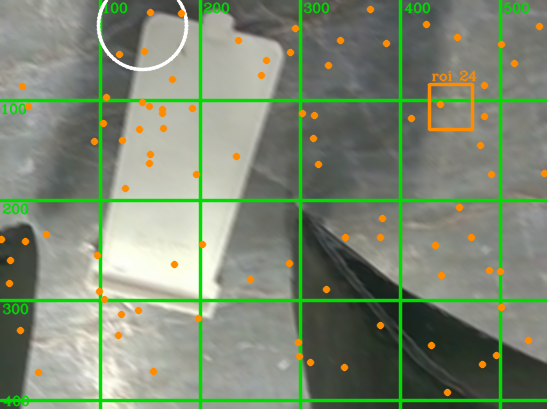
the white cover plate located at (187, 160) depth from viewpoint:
15 cm
